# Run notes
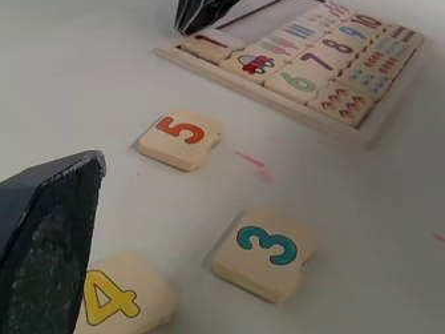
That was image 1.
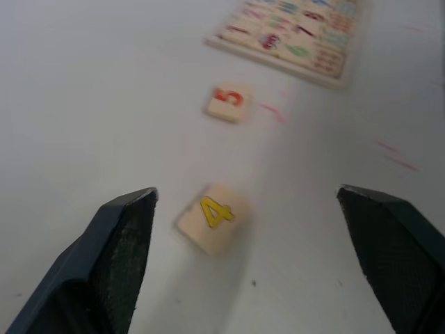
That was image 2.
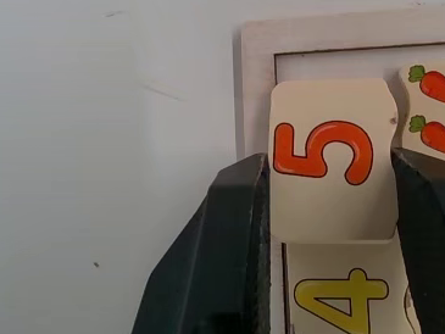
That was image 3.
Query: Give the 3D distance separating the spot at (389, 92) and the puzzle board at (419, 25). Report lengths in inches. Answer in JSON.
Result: {"value_in": 0.8}
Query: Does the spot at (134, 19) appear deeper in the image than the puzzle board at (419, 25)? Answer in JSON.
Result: {"value": true}
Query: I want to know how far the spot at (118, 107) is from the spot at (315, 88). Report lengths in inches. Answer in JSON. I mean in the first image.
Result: {"value_in": 4.3}
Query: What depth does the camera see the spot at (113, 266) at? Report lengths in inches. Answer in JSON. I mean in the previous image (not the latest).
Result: {"value_in": 2.5}
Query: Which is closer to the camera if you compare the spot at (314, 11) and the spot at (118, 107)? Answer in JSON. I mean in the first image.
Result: {"value": "spot at (118, 107)"}
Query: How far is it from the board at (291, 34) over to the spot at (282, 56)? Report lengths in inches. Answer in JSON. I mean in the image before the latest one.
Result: {"value_in": 1.6}
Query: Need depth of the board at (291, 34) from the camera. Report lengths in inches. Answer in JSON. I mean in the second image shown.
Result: {"value_in": 10.1}
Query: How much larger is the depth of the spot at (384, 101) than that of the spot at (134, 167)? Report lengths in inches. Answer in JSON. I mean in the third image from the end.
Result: {"value_in": 3.4}
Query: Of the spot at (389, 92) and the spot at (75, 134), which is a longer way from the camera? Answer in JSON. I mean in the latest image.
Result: {"value": "spot at (75, 134)"}
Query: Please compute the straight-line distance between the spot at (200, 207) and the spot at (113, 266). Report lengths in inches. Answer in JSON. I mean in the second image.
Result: {"value_in": 3.3}
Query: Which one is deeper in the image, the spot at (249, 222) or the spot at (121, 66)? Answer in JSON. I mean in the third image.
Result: {"value": "spot at (121, 66)"}
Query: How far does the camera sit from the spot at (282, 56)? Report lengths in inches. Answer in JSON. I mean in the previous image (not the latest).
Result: {"value_in": 9.2}
